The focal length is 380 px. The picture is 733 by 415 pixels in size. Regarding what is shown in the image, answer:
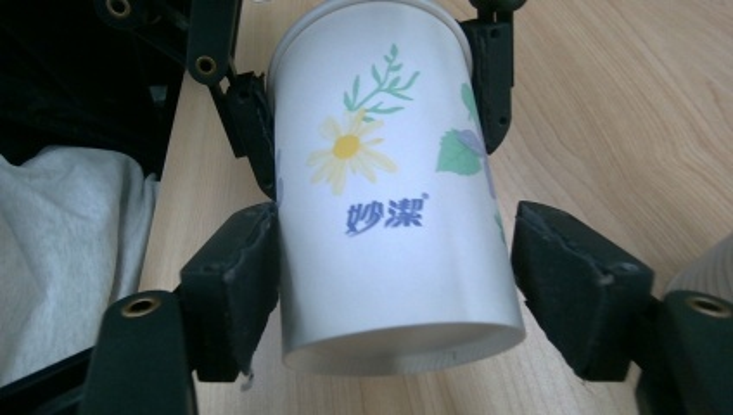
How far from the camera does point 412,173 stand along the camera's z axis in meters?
0.073

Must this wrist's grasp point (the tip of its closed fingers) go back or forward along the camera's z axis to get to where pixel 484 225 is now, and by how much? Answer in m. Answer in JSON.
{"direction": "back", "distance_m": 0.037}

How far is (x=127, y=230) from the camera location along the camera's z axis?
0.237m

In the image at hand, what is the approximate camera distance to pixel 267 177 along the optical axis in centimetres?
11.9

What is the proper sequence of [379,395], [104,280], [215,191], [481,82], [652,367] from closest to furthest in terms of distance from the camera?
[652,367] < [481,82] < [379,395] < [104,280] < [215,191]

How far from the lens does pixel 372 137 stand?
0.076 metres

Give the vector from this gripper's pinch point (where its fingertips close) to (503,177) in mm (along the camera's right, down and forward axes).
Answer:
(69, -23, 99)

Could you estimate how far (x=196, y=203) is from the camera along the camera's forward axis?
9.39 inches

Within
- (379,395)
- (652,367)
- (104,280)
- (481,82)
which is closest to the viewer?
(652,367)

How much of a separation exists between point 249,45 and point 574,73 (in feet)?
0.859

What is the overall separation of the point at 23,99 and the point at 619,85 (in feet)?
1.262

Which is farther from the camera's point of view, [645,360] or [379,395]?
[379,395]

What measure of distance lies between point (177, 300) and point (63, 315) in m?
0.175

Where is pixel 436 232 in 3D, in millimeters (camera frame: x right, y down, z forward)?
(13, 5, 70)

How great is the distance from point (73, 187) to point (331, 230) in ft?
0.794

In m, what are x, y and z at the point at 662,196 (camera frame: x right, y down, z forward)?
(0.151, -0.005, 0.190)

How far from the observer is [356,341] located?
2.74 inches

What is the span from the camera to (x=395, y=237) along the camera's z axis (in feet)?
0.226

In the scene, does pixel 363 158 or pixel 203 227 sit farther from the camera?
pixel 203 227

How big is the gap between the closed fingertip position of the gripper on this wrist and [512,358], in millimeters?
92

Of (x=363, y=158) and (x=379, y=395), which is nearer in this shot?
(x=363, y=158)

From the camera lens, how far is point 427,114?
0.258 ft

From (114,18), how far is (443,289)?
0.360 ft

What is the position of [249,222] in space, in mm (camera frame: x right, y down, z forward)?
(-24, 3, 79)

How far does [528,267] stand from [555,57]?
0.762ft

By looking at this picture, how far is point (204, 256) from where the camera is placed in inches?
2.63

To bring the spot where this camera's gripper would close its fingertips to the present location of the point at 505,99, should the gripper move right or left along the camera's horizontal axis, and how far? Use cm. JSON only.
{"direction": "right", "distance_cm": 3.6}
